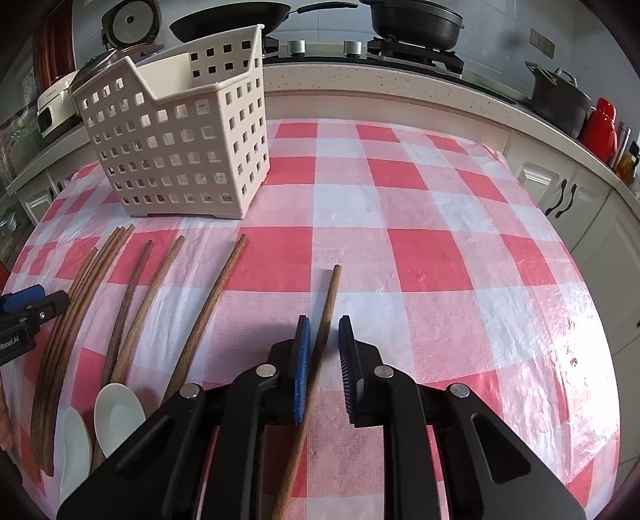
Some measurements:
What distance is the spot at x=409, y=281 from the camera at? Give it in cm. About 15.4 centimeters.
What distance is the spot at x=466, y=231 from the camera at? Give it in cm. About 18.6 centimeters.
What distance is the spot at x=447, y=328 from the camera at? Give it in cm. About 13.3 centimeters.
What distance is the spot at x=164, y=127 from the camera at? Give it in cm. About 12.1 centimeters.
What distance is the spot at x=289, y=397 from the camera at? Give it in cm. About 7.1 centimeters.
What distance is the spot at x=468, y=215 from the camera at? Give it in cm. About 20.1 centimeters.
